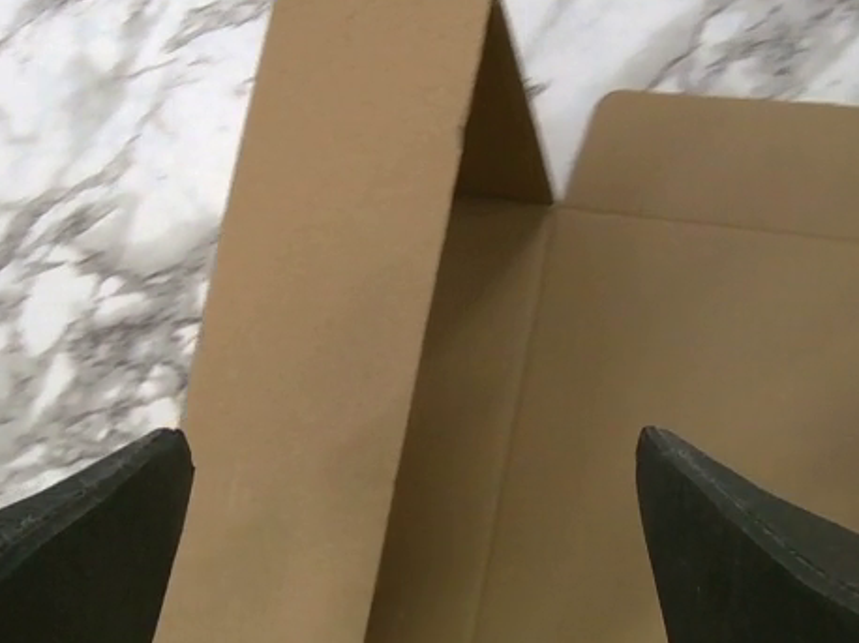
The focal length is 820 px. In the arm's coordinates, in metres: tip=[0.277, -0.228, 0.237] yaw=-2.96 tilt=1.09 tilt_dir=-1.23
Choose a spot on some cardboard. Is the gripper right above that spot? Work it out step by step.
Cardboard: pixel (754, 299)
Where the gripper would land: (574, 477)
Offset right in the image ≈ 0.080 m
Offset up in the image ≈ 0.075 m
Image right, in the arm's axes = (cos(yaw), sin(yaw)) = (cos(-2.96), sin(-2.96)) = (-0.984, -0.181)
Image up, in the arm's axes = (-sin(yaw), cos(yaw)) = (0.181, -0.984)
Move = offset right × image right + offset up × image up = 0.080 × (-0.984, -0.181) + 0.075 × (0.181, -0.984) = (-0.065, -0.088) m
New position = tip + move = (0.277, -0.228) + (-0.065, -0.088) = (0.212, -0.316) m
Distance to move = √((-0.065)² + (-0.088)²) = 0.109 m
Lined up (within 0.02 m)? 0.109 ≥ 0.02, so no
